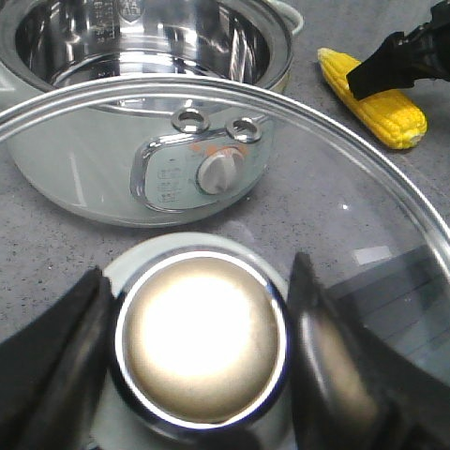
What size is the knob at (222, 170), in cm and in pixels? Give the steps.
Actual size ≈ 3.8 cm
Opposite edges: (201, 186), (242, 156)
Size in the image = √((242 - 201)² + (186 - 156)²) = 51 px
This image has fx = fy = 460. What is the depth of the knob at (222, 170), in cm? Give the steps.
Distance from the camera = focal length · actual size / size in the image = 460 · 3.8 / 51 = 34.3 cm
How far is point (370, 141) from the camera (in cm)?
52.8
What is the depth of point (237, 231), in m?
0.416
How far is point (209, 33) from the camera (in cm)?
46.8
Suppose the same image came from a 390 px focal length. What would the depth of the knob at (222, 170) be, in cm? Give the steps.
Distance from the camera = focal length · actual size / size in the image = 390 · 3.8 / 51 = 29.1 cm
